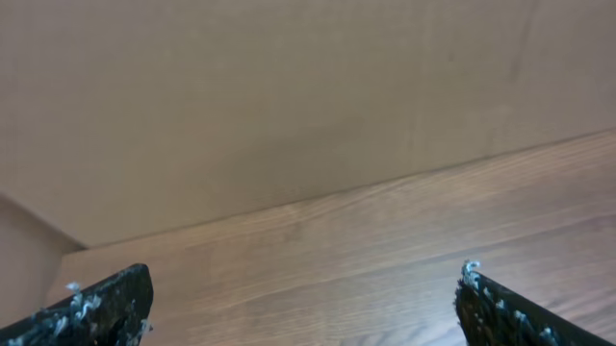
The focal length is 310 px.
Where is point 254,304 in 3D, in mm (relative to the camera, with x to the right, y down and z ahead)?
(-88, 210, 501)

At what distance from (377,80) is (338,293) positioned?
0.325 meters

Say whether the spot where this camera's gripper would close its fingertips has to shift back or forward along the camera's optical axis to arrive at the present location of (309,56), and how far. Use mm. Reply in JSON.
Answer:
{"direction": "forward", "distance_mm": 302}

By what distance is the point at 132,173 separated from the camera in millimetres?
509

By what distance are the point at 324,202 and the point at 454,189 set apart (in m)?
0.236

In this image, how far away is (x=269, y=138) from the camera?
0.489 metres

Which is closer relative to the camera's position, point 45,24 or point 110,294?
point 110,294

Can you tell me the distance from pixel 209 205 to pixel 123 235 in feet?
0.674

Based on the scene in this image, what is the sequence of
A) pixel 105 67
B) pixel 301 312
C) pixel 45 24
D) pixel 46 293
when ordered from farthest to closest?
1. pixel 46 293
2. pixel 301 312
3. pixel 105 67
4. pixel 45 24

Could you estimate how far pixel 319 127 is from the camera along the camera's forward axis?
0.484 metres

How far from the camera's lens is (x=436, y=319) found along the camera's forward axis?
0.433 m

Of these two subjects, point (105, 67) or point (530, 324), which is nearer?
point (530, 324)

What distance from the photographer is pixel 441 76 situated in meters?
0.443

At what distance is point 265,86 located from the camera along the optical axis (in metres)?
0.423

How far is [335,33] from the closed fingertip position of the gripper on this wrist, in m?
0.352

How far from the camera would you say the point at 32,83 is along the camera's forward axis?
1.258ft

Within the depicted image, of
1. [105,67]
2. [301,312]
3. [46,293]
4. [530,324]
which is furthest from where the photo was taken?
[46,293]

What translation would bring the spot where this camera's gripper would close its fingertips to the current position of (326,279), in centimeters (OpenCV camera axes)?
(2.9, 13.7, 40.8)

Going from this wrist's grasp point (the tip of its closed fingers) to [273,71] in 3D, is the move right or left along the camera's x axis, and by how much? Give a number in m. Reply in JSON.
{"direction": "left", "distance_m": 0.045}

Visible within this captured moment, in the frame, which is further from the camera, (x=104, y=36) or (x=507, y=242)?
(x=507, y=242)

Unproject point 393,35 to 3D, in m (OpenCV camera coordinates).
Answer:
(0.105, -0.174, 0.390)

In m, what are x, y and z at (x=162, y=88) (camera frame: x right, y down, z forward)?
(-0.192, -0.111, 0.407)

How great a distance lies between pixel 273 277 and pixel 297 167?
189 mm

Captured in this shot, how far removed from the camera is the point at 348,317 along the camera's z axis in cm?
46.0

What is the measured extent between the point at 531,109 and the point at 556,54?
0.096 meters

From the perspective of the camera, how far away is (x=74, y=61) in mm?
368

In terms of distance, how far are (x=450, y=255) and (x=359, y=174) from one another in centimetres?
20.1
